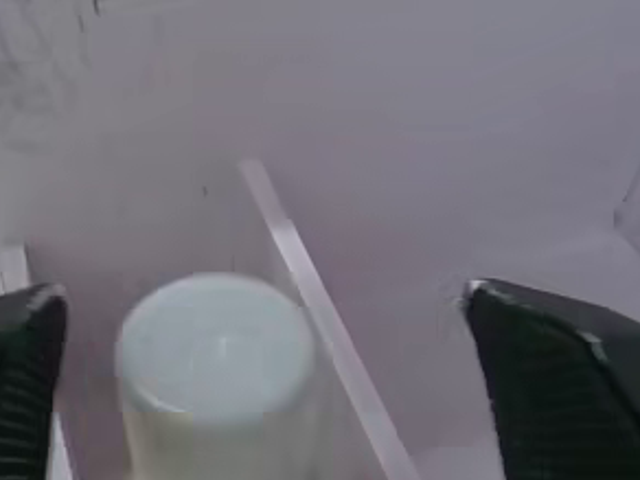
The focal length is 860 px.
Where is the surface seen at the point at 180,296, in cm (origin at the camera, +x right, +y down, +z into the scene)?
(-1.8, 0.7, 11.0)

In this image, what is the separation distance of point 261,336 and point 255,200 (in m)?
0.085

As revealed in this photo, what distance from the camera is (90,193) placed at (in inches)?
7.16

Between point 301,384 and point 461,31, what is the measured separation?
112mm

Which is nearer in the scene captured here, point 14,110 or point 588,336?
point 588,336

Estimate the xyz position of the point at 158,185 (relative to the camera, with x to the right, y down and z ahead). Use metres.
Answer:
(-0.036, -0.012, 0.187)

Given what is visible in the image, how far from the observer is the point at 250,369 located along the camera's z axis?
0.101 metres

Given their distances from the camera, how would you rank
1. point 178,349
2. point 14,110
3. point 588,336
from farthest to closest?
point 14,110
point 178,349
point 588,336

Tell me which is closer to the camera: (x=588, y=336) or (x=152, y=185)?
(x=588, y=336)

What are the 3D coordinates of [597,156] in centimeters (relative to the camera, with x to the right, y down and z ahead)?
(7.2, -2.2, 23.9)

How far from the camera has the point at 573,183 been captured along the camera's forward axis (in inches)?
9.65

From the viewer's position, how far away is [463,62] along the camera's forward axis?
195 millimetres

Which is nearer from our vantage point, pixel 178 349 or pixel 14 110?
pixel 178 349

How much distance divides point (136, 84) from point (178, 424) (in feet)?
0.290

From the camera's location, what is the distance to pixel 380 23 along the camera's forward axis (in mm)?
179

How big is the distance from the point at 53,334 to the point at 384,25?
0.106 m

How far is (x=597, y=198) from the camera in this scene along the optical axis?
253mm

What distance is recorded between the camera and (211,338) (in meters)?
0.105

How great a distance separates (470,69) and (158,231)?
0.079 meters

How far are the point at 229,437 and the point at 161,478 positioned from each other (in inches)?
0.60

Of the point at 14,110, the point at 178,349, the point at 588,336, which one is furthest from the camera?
the point at 14,110

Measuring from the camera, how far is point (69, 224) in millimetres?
185

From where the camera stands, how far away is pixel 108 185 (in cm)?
18.2
